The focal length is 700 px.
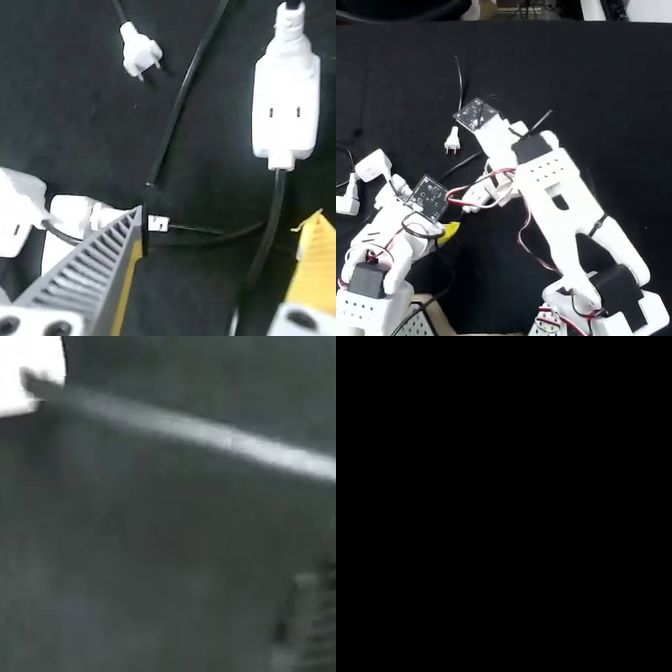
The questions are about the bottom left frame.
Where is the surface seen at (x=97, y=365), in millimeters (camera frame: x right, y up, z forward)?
(-17, 34, 172)

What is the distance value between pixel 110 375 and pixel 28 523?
0.045 m

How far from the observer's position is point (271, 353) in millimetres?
179

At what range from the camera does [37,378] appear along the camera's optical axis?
0.473 ft

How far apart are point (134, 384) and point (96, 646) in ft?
0.250

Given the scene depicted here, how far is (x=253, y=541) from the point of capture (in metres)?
0.198

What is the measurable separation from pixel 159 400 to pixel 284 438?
34mm

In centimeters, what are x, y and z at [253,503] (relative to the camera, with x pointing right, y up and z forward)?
(2.2, 0.0, 19.4)

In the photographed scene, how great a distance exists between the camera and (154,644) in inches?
8.06

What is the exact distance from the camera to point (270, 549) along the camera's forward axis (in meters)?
0.199

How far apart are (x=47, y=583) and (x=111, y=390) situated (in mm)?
57

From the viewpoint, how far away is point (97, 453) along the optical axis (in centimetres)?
18.1

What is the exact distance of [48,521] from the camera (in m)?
0.185

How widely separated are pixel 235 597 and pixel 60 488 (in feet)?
0.193

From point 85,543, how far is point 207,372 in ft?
0.182

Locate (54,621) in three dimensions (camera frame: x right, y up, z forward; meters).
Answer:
(-0.032, -0.033, 0.197)

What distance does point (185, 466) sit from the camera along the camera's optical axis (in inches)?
7.34

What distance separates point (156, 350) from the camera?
0.570 ft
